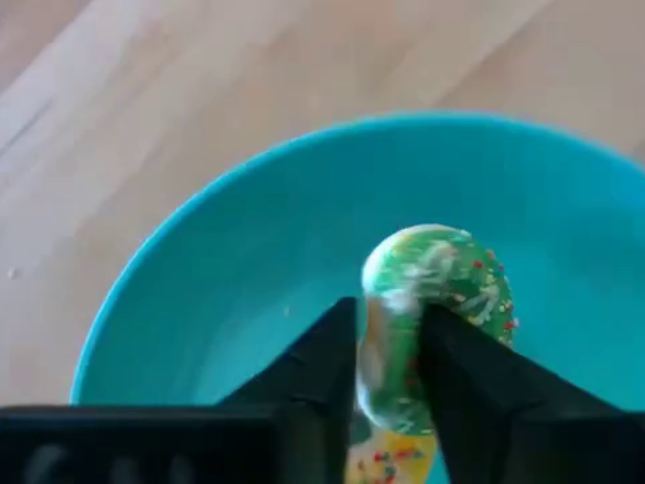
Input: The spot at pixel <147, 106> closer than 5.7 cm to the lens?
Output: No
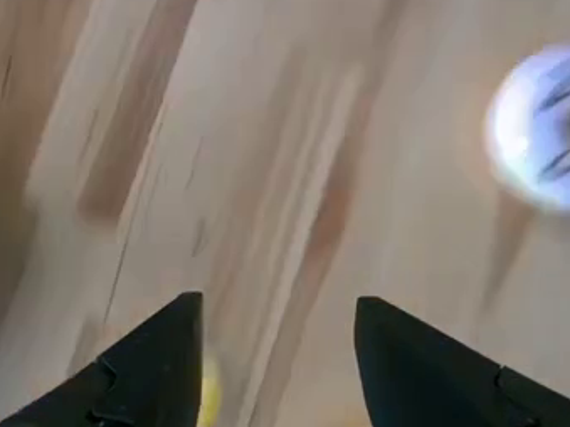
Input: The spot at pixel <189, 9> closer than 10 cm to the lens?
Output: No
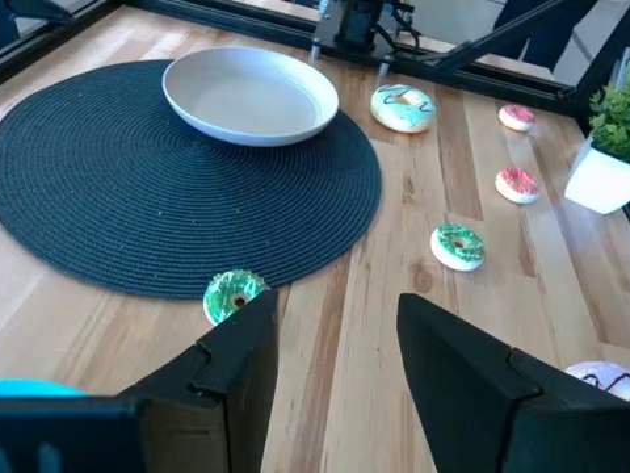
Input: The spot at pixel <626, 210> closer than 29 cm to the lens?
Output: No
